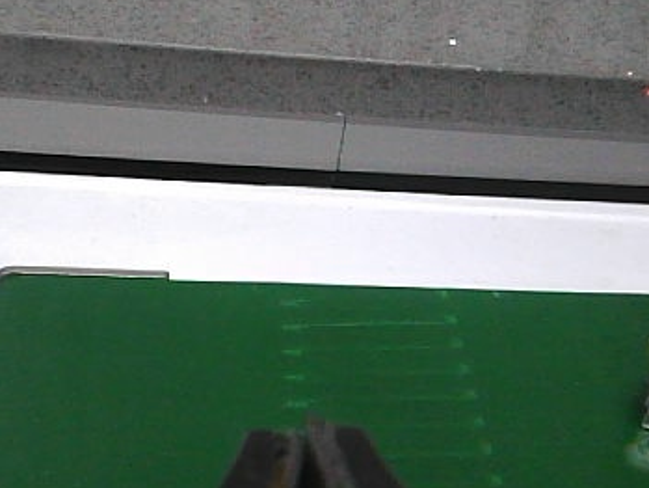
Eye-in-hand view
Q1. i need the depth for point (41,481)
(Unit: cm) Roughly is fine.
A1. 32

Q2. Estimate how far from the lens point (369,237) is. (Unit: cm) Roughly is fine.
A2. 57

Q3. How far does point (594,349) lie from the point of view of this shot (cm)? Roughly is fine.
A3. 41

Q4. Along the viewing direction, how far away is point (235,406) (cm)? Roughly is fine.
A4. 36

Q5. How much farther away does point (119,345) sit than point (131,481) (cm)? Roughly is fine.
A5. 5

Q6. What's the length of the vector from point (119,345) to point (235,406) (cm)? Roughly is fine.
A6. 6

